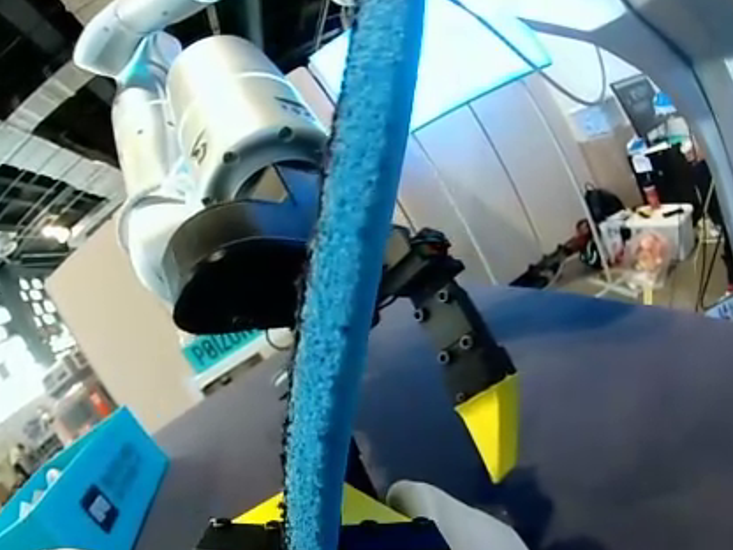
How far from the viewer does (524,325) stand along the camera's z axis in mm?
402

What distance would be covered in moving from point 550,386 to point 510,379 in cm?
18.7

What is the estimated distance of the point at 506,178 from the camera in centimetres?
229.2

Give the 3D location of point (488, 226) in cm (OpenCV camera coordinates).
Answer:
(78.5, -32.9, 230.4)

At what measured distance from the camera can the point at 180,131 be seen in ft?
0.76

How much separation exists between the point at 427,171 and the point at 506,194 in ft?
1.92

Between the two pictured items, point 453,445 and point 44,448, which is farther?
point 44,448

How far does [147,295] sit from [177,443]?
179.1 cm

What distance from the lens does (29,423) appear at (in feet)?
10.94

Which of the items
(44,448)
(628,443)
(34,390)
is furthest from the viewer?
(34,390)

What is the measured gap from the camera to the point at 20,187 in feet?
13.25

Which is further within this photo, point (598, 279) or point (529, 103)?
point (529, 103)

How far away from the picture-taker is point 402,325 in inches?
24.39

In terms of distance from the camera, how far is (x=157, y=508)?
401mm

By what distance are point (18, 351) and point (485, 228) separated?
250.02 inches

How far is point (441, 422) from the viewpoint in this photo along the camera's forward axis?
317mm

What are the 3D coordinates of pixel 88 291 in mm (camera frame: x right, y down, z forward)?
(-1874, 33, 2036)
